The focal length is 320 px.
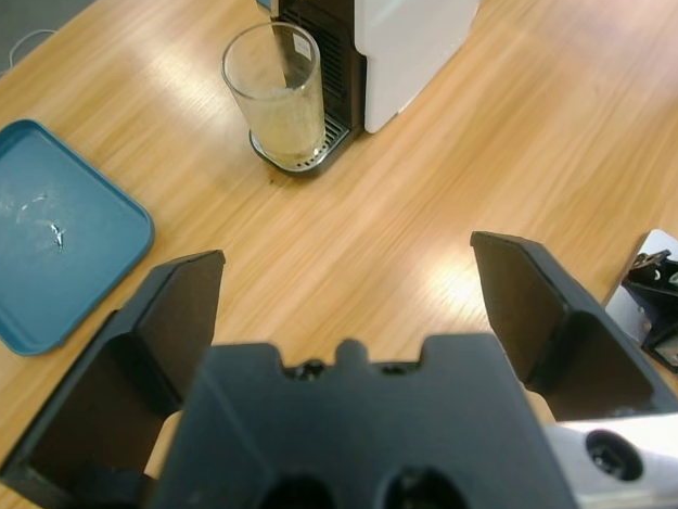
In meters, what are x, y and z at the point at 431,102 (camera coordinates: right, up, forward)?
(0.101, 0.166, 0.362)

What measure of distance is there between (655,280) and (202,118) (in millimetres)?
463

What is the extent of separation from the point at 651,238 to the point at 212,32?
0.524 meters

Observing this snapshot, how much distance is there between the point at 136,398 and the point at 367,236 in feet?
0.839

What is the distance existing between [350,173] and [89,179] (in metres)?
0.270

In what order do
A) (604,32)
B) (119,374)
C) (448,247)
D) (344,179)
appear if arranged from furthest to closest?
1. (604,32)
2. (344,179)
3. (448,247)
4. (119,374)

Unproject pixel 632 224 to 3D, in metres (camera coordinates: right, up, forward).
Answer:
(0.289, 0.030, 0.310)

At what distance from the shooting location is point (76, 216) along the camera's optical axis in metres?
0.327

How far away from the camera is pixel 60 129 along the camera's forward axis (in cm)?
36.6

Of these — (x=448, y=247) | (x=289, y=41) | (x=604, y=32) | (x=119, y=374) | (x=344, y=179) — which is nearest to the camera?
(x=119, y=374)

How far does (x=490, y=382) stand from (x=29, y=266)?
0.417 metres

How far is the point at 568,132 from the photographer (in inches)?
13.55

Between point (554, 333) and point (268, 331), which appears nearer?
point (554, 333)

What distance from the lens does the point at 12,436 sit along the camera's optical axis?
0.866 ft

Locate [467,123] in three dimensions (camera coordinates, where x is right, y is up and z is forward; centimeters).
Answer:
(13.7, 14.0, 35.2)

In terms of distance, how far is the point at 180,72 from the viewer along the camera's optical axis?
0.385 metres

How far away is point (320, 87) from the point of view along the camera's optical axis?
256 millimetres

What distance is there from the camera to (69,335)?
0.291 m

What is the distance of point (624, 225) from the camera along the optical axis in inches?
12.19

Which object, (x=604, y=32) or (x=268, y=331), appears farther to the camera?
(x=604, y=32)

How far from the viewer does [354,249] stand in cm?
31.0

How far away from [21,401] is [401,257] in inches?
14.43

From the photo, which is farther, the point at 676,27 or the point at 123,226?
the point at 676,27
